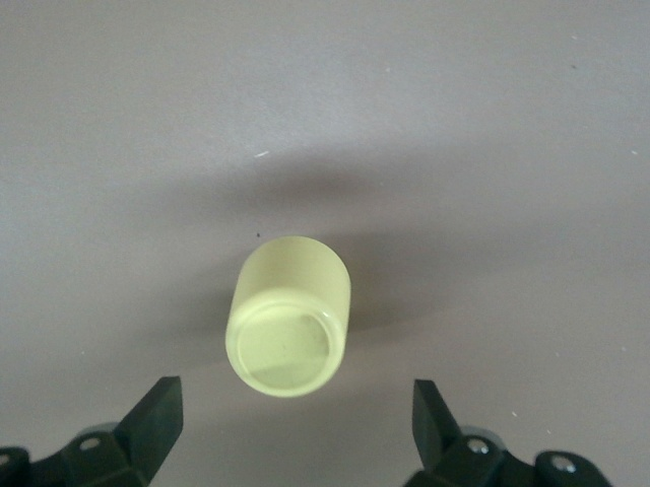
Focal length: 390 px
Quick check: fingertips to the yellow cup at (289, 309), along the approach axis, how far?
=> That'd be 0.7 in.
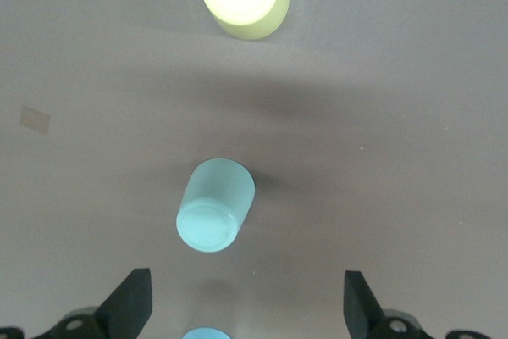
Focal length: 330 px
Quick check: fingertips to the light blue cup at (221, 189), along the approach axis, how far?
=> That'd be 5.8 in.
